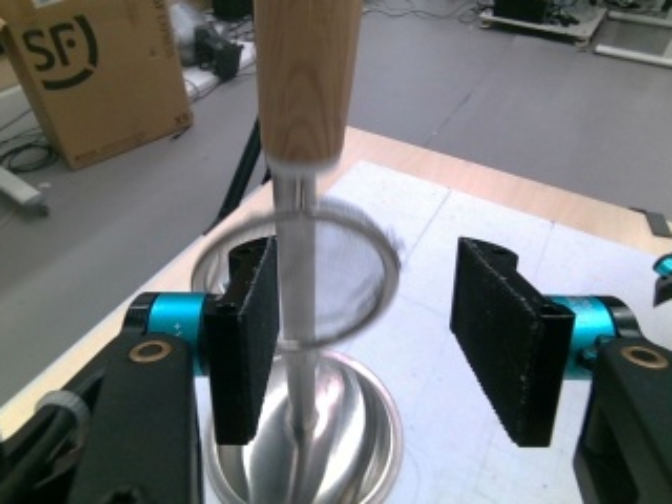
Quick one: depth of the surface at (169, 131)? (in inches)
74.7 in.

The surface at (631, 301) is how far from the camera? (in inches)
18.0 in.

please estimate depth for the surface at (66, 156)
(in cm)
164.6 cm.

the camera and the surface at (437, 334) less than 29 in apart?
Yep.

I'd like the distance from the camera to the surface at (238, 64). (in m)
2.340 m.

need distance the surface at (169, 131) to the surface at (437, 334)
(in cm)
177.8 cm.

